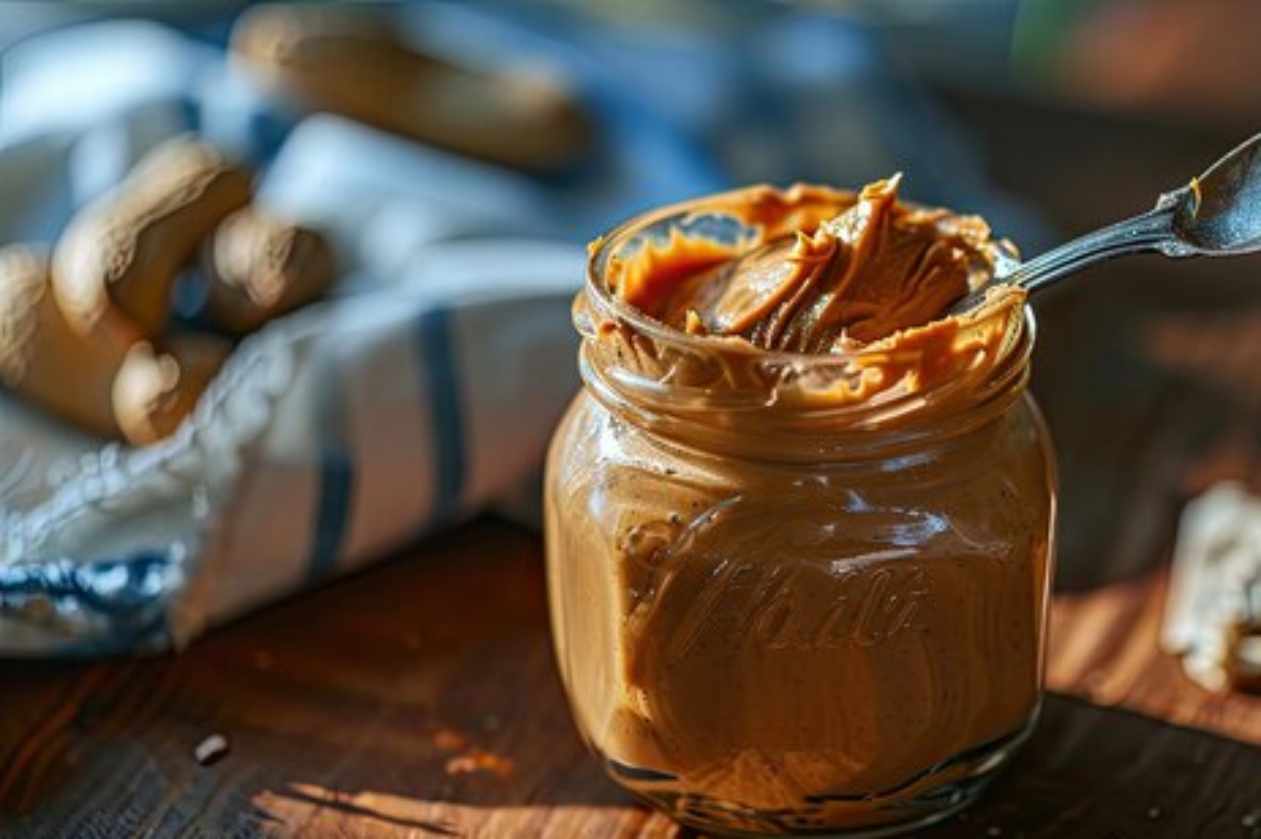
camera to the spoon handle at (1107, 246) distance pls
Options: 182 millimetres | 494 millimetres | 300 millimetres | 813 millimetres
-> 494 millimetres
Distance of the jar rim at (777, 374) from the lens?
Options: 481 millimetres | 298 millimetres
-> 481 millimetres
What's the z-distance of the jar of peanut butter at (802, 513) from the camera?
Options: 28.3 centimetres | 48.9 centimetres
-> 48.9 centimetres
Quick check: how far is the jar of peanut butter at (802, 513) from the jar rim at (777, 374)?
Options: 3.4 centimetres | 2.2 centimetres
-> 2.2 centimetres
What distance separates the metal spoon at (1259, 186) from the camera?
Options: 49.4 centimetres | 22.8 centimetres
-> 49.4 centimetres
